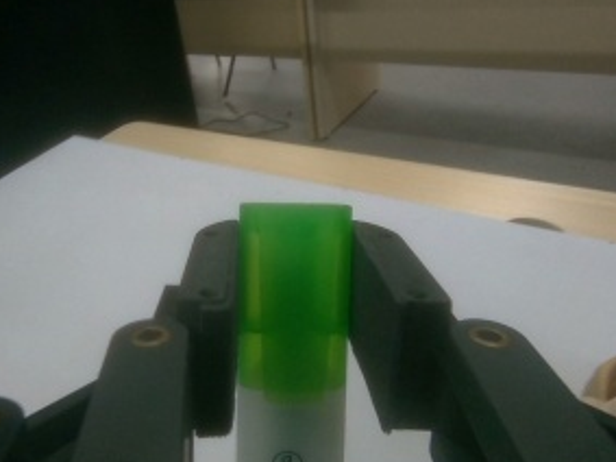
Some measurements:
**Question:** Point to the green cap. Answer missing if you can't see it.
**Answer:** 294,282

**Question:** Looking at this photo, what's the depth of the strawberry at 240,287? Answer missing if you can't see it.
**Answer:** missing

